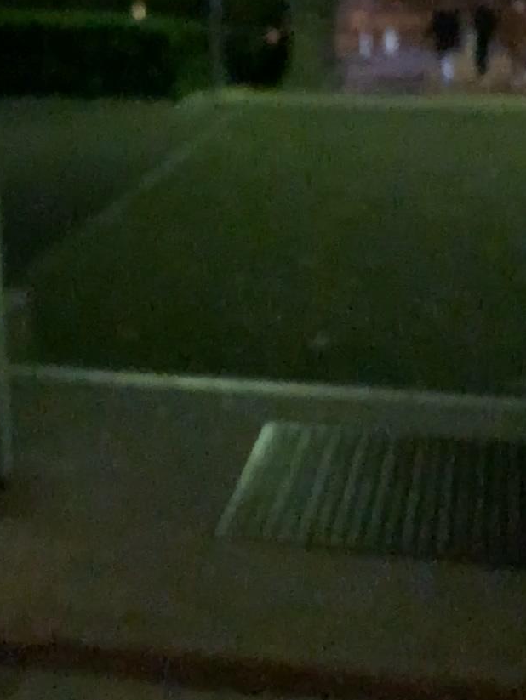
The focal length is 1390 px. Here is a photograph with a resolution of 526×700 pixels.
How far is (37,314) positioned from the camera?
15.8 feet

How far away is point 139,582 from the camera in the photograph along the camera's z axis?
3067 mm

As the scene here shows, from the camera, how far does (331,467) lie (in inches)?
143

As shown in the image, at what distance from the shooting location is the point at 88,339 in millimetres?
4619

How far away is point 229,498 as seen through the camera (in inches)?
136
